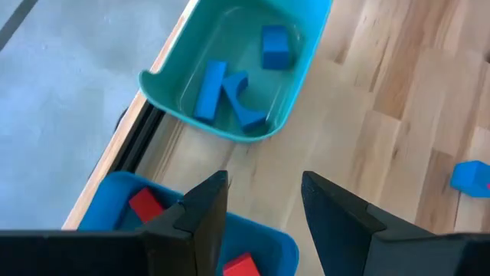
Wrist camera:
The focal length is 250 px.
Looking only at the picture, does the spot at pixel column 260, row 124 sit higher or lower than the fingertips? Higher.
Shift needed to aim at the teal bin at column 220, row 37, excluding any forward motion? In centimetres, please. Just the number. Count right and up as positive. -5, +7
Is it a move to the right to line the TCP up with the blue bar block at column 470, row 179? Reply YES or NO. YES.
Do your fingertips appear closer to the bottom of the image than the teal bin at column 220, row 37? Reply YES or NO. YES.
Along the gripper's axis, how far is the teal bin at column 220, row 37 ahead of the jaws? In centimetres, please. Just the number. 25
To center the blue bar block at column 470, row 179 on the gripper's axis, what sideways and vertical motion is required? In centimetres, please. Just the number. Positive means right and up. +23, -7
